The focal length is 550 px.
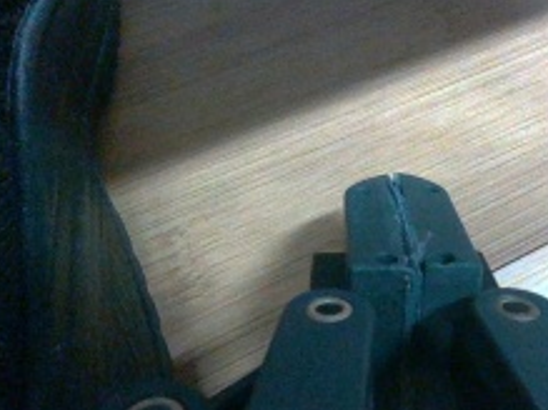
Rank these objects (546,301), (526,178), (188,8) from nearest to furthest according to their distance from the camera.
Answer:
1. (546,301)
2. (526,178)
3. (188,8)

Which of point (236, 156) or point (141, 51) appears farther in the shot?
point (141, 51)

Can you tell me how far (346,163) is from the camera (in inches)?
5.09

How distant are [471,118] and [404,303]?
0.074 metres

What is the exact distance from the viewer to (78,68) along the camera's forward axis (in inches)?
4.71

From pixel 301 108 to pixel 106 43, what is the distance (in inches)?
2.32

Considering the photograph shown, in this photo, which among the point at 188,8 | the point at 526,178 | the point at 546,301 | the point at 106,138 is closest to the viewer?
the point at 546,301

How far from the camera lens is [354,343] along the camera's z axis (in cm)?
6.4

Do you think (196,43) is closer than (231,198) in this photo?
No

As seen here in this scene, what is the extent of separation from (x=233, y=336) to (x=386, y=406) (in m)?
0.040

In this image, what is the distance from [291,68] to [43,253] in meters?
0.089

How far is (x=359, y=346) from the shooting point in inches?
2.49

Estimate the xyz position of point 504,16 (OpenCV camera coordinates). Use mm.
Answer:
(66, -54, 149)

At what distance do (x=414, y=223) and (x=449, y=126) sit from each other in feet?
0.190

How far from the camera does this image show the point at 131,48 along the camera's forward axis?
16.1 cm

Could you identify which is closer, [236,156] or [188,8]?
[236,156]

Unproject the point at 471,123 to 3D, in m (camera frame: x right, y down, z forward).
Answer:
(0.049, -0.020, 0.130)

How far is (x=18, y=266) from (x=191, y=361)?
40mm

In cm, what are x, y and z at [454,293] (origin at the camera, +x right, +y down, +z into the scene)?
(2.5, 1.2, 7.3)

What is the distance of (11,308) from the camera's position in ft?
0.242

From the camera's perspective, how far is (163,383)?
0.207ft

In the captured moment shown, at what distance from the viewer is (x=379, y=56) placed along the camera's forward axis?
0.146 m

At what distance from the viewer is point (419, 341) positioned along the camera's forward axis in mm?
76
